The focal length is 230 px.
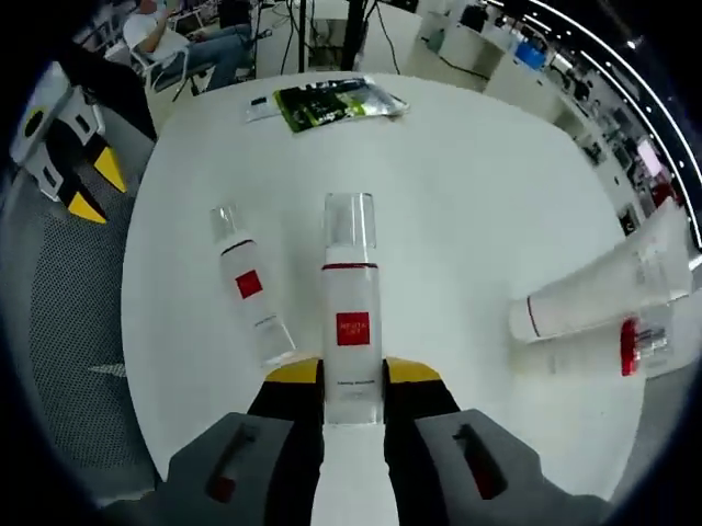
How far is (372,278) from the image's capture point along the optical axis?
11.0cm

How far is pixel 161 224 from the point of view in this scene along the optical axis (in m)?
0.17

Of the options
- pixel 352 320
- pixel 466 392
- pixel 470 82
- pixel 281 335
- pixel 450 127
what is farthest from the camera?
pixel 470 82

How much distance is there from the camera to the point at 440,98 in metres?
0.31

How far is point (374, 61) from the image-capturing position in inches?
50.90

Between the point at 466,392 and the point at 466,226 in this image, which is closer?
the point at 466,392

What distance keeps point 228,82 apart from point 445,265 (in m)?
1.59

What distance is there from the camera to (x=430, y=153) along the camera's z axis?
0.24 meters

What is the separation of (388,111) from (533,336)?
0.30m

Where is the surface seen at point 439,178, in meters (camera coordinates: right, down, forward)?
(0.093, -0.087, 0.227)

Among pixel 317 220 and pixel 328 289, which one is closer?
pixel 328 289

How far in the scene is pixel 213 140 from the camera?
209 millimetres

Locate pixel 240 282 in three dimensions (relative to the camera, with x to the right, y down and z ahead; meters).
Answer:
(-0.070, 0.015, 0.133)

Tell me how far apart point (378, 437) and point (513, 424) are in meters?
0.14

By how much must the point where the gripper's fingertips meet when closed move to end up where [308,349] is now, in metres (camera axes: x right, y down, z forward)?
(-0.042, 0.008, 0.024)

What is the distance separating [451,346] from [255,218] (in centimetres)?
19.3

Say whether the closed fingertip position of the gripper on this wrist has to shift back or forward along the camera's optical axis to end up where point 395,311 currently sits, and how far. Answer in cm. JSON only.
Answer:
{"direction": "forward", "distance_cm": 4.2}

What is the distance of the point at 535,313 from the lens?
0.14 metres

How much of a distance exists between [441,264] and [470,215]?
7.2 cm

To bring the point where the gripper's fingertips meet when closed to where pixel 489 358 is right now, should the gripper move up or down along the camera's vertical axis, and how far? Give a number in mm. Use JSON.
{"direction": "down", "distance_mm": 33}

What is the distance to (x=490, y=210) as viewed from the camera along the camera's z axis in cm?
22.4

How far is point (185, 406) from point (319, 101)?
0.36m

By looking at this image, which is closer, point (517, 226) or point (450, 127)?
point (517, 226)

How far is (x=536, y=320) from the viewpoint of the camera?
143 millimetres

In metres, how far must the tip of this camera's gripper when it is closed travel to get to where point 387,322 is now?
0.04

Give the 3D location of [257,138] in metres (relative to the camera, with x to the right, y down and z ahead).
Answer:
(-0.105, -0.132, 0.216)

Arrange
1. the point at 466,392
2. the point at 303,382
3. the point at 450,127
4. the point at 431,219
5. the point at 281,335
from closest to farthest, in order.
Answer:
the point at 303,382 < the point at 281,335 < the point at 466,392 < the point at 431,219 < the point at 450,127
